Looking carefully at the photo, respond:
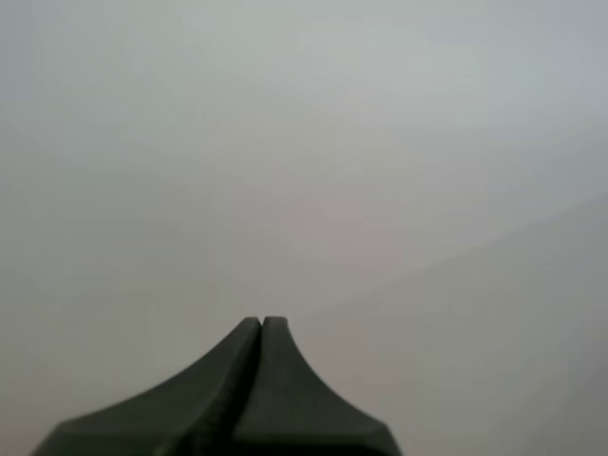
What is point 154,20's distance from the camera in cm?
30.5

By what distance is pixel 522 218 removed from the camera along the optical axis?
1.123ft

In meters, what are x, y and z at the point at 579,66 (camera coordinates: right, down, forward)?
(0.232, -0.140, 0.310)

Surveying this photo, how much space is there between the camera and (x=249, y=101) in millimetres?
320

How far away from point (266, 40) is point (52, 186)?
238 mm

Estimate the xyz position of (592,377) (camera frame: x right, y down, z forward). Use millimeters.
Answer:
(299, 153, 382)

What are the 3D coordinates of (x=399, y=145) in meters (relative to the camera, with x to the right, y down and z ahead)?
(0.083, -0.076, 0.327)

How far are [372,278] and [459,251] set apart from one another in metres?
0.09

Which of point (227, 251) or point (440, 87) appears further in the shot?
point (227, 251)

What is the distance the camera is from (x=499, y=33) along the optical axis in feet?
0.99

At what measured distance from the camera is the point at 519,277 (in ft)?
1.17

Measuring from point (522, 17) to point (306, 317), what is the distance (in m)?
0.32

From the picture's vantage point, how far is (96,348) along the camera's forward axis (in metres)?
0.38

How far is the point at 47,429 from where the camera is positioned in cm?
40.7

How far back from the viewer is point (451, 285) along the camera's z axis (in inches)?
14.14

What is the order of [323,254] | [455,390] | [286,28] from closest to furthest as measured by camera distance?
[286,28] → [323,254] → [455,390]

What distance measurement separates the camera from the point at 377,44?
1.006 feet

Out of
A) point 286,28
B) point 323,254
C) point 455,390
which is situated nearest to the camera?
point 286,28

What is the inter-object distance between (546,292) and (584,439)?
7.23 inches

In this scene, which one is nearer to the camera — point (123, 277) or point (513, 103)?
point (513, 103)

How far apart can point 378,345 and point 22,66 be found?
1.362ft

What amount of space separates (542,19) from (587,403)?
0.38 metres
